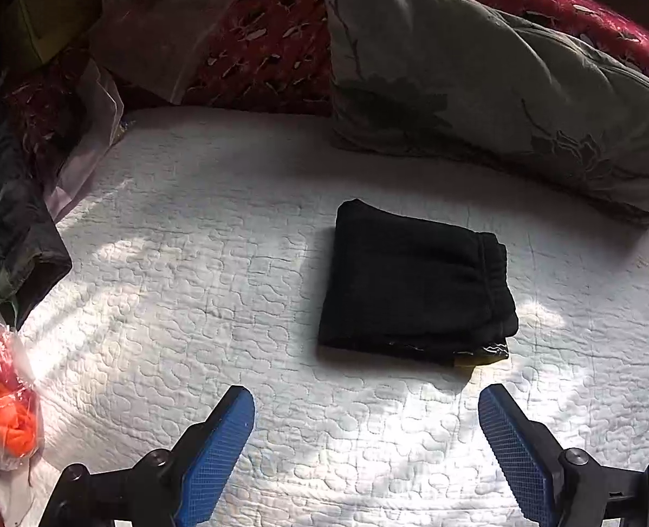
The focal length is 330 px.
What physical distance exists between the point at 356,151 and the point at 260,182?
167 mm

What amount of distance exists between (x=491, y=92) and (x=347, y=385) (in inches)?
17.92

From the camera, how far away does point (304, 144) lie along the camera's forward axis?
54.5 centimetres

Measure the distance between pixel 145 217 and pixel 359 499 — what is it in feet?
1.619

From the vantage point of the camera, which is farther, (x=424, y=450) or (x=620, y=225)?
(x=620, y=225)

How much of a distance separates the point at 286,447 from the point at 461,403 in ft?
0.682

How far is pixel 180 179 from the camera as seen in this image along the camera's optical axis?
1.676ft

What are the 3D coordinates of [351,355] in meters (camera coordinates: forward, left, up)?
(0.382, -0.031, -0.107)

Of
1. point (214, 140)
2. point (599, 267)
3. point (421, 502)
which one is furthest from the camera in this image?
point (214, 140)

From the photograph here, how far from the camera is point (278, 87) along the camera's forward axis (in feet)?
1.932

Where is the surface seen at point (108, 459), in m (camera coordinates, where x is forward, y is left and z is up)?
(0.318, 0.295, -0.244)

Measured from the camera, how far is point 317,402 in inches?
13.97

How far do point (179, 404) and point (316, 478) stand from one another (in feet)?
0.594

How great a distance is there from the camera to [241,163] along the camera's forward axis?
52.3 centimetres

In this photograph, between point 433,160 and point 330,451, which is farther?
point 433,160

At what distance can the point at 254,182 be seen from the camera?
0.501 meters

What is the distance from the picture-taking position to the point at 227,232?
456mm

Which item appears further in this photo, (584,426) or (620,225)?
(620,225)

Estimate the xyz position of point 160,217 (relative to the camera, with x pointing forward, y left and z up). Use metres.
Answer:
(0.475, 0.255, 0.075)

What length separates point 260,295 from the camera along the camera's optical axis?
0.413 m

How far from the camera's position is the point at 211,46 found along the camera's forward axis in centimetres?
52.1

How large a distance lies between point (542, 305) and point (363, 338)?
25.0 centimetres

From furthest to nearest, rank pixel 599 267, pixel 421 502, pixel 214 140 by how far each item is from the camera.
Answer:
1. pixel 214 140
2. pixel 599 267
3. pixel 421 502
